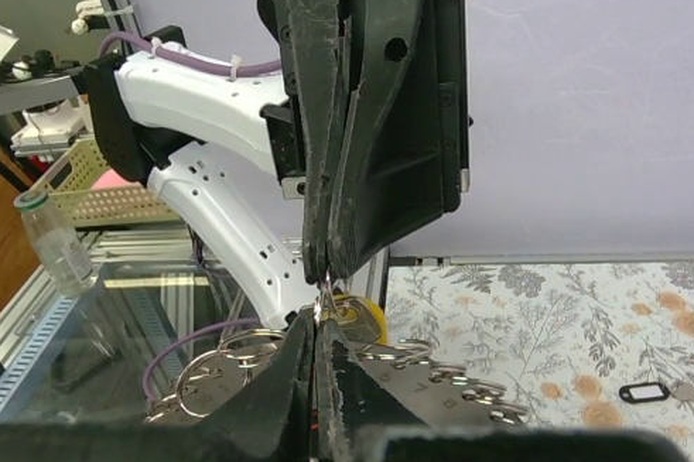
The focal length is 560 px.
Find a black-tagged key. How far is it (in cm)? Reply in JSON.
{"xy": [657, 394], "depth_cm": 56.4}
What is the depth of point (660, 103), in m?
0.652
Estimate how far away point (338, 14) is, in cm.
19.2
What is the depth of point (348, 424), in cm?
7.7
